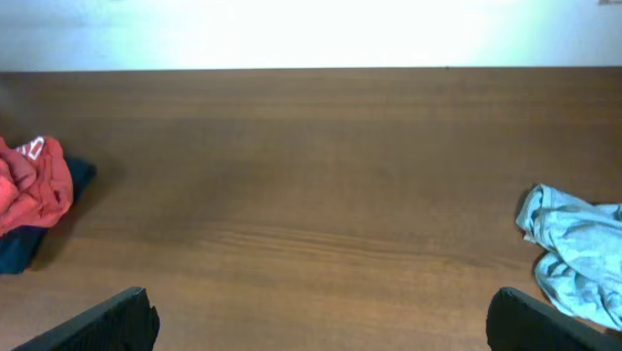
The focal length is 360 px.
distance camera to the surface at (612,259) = 45.1 cm.
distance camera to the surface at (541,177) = 56.4 cm.
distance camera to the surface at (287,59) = 77.4 cm.
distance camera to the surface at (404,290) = 49.7 cm.
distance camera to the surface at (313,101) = 72.7 cm.
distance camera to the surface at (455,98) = 68.2 cm.
